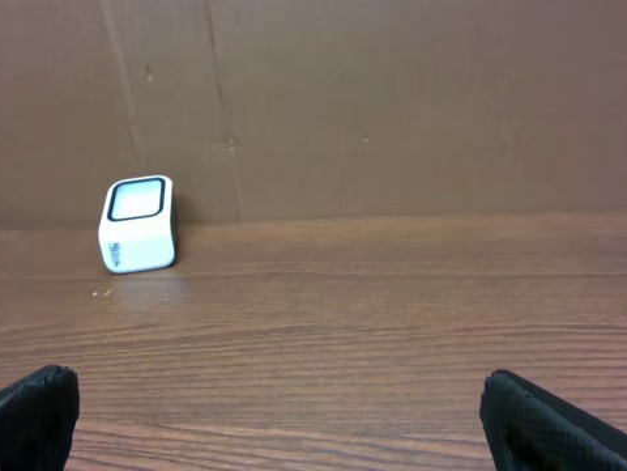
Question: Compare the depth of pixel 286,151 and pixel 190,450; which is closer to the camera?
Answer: Pixel 190,450.

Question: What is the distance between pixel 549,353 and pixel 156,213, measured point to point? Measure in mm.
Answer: 443 mm.

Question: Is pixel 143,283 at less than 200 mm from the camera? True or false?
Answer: False.

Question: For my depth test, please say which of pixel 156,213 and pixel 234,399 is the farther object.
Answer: Pixel 156,213.

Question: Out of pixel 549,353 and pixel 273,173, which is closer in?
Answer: Pixel 549,353.

